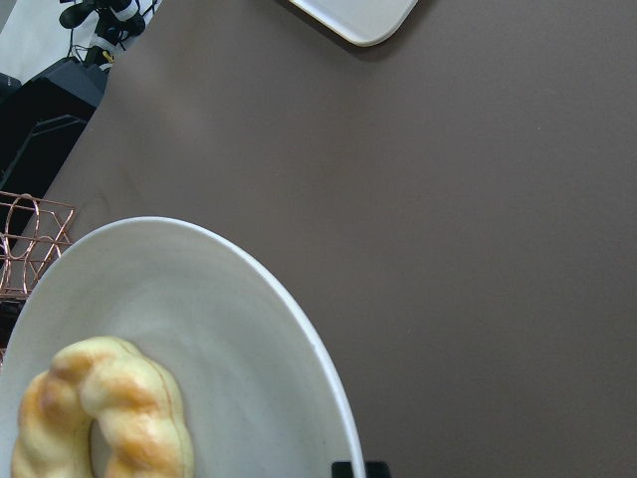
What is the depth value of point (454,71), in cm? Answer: I'd estimate 37.0 centimeters.
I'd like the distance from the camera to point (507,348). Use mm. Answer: Approximately 322 millimeters.
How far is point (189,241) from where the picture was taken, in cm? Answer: Approximately 18.3 centimeters.
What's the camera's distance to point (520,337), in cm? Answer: It's roughly 31.8 centimeters from the lens.
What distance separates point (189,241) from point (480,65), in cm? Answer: Estimated: 28.5 centimeters.
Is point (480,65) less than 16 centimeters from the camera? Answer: no
